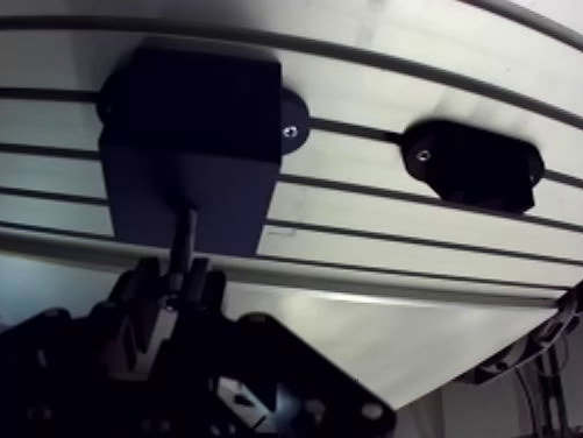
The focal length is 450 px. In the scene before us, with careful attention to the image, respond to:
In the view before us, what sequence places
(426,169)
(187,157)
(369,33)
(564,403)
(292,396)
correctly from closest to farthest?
(292,396) → (187,157) → (369,33) → (426,169) → (564,403)

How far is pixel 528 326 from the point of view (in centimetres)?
46.8

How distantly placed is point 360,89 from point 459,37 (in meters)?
0.060

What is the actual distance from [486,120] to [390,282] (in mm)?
198

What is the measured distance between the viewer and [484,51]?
204mm

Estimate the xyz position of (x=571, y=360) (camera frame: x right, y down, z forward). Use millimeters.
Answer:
(1809, 875, 2331)

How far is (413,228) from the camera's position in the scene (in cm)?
33.1

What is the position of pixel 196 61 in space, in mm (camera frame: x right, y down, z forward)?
(-45, -77, 204)

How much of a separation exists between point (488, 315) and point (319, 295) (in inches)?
7.64

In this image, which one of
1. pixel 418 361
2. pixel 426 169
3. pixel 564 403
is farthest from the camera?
pixel 564 403

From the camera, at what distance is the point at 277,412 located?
0.115 metres

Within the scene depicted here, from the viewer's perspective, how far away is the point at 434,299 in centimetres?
41.4

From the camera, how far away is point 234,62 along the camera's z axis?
0.685 feet

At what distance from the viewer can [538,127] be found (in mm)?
243

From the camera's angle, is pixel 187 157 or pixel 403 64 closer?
pixel 187 157

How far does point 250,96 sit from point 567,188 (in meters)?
0.247

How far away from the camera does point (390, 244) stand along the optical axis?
351 millimetres

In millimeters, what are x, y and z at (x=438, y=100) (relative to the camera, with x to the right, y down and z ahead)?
(82, -65, 232)

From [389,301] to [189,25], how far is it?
0.997ft

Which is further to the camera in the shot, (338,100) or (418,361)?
(418,361)

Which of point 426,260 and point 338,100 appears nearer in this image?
point 338,100

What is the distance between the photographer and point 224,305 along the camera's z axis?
0.501ft

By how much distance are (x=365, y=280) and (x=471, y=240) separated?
10.4cm
